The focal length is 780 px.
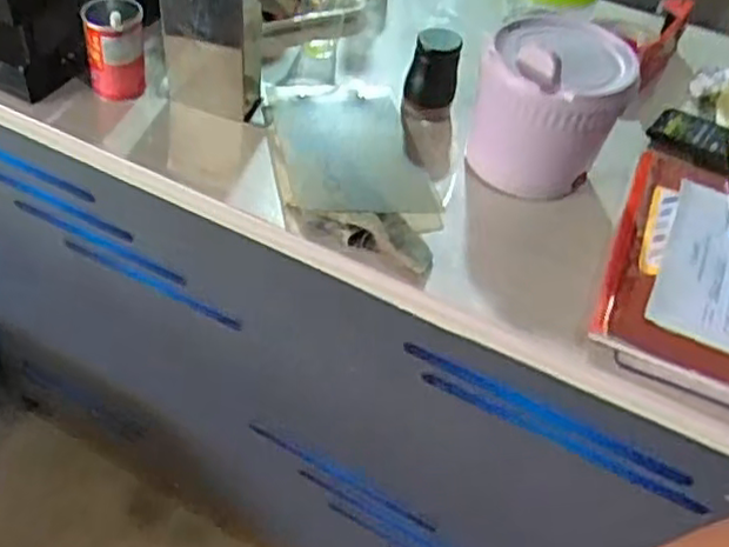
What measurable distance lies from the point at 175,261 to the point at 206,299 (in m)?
0.061

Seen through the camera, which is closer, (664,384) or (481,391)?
(664,384)

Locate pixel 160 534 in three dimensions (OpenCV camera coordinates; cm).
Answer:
(-35.6, 45.3, 133.8)

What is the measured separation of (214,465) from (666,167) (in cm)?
77.9

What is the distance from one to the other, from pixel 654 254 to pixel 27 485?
1.172m

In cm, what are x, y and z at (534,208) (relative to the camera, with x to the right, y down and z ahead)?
(17.0, -6.7, 83.3)

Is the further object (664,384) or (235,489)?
(235,489)

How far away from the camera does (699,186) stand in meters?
0.854

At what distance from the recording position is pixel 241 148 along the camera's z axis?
869 millimetres

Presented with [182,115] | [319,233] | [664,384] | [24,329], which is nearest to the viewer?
[664,384]

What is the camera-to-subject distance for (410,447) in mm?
1033

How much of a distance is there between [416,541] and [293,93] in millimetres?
636

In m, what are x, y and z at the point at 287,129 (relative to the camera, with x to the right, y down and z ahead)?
(-0.087, -0.160, 0.858)

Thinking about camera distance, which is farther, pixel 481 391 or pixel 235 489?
pixel 235 489

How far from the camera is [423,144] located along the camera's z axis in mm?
923

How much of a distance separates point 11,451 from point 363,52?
38.87 inches

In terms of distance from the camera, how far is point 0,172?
95.2 centimetres

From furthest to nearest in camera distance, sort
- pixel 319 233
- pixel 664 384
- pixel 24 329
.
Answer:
pixel 24 329 > pixel 319 233 > pixel 664 384

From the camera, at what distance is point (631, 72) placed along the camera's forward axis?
789 millimetres

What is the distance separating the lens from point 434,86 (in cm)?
88.8

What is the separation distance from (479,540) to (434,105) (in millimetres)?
597

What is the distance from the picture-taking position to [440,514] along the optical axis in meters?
1.095

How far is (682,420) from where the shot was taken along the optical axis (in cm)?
70.5
